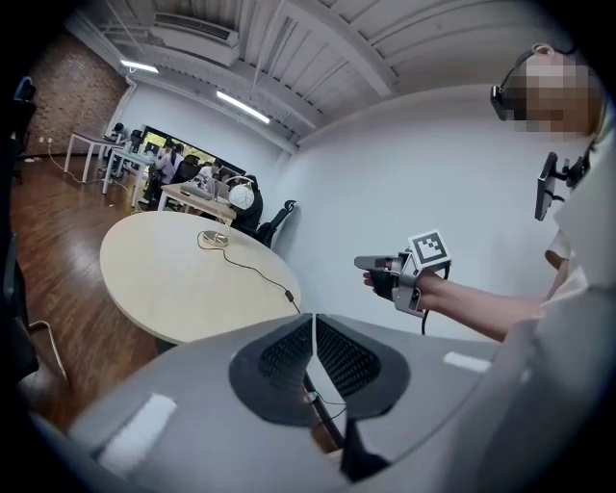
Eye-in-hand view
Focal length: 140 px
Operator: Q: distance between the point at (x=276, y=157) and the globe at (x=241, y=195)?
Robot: roughly 3.82 m
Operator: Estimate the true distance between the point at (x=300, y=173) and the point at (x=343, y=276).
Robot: roughly 2.03 m
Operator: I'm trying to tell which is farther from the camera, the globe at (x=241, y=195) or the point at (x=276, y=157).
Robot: the point at (x=276, y=157)
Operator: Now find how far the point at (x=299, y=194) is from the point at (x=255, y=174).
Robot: roughly 2.43 m
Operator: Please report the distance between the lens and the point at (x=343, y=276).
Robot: roughly 1.02 m
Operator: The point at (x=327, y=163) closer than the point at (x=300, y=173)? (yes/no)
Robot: yes
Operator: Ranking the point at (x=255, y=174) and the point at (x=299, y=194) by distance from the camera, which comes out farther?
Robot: the point at (x=255, y=174)
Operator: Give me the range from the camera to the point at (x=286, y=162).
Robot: roughly 3.58 m
